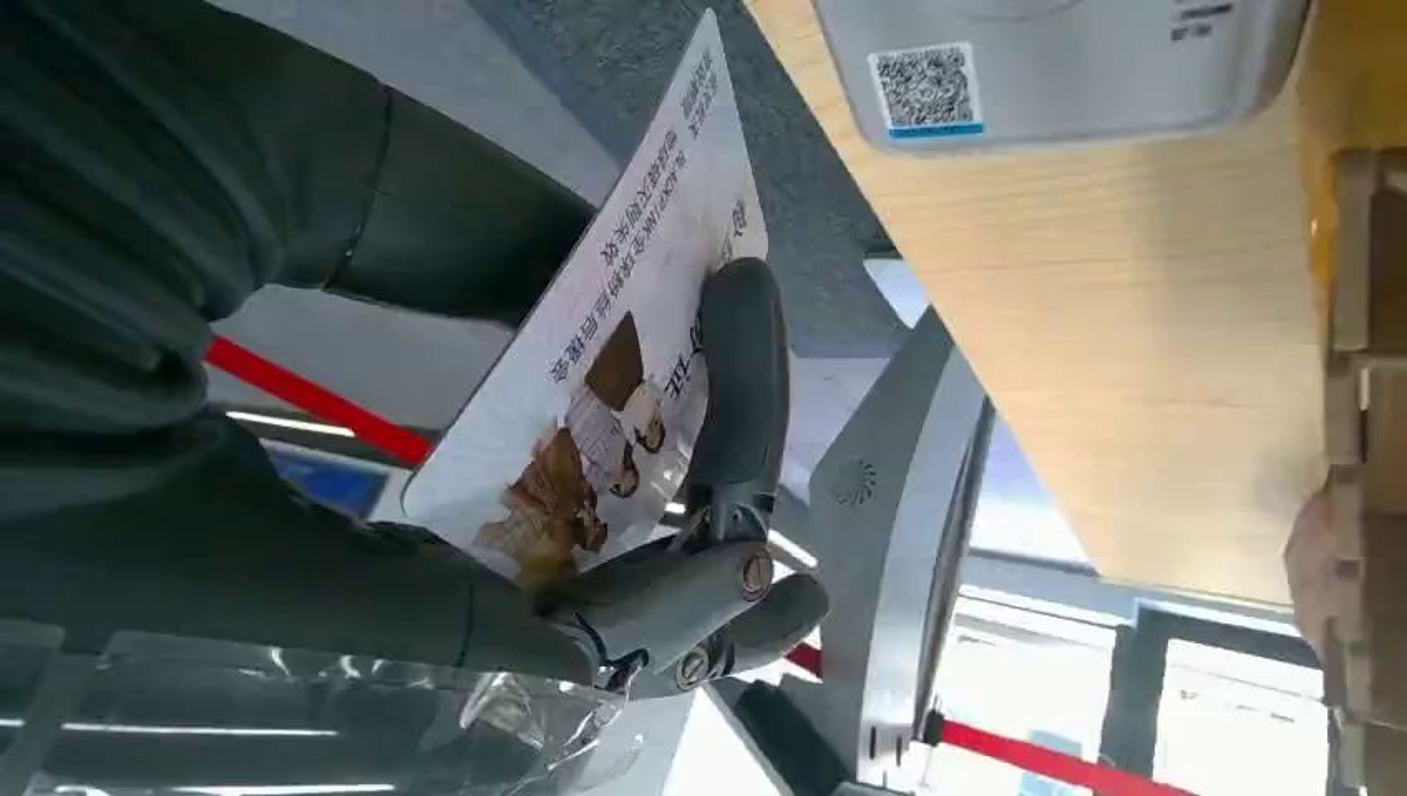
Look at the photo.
the QR label real width - 2.1 centimeters
the QR label range from camera - 15.5 centimeters
